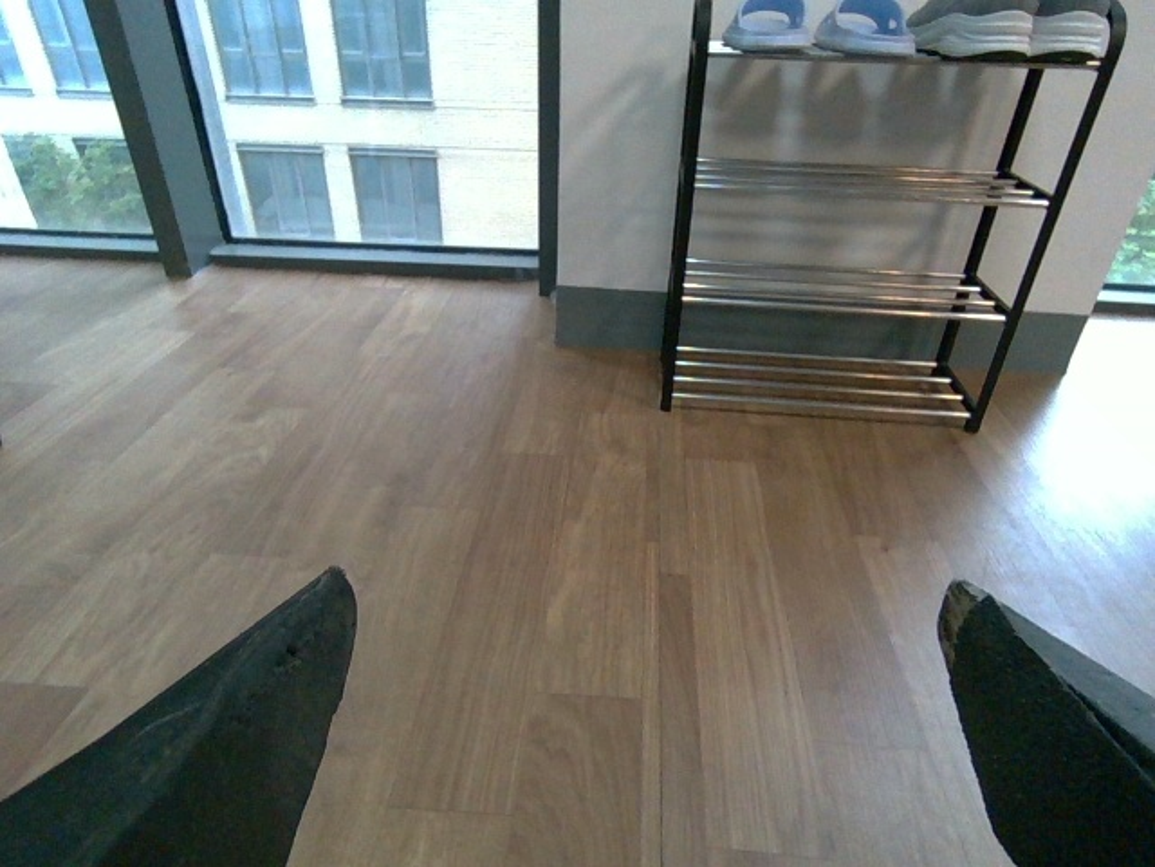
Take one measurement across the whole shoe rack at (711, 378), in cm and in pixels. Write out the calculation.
Real span ≈ 52.7 cm
Edges: (680, 191), (1058, 216)
Apparent span = √((1058 − 680)² + (216 − 191)²) = 379 px
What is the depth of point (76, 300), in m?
1.552
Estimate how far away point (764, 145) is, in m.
1.126
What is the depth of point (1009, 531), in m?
0.890
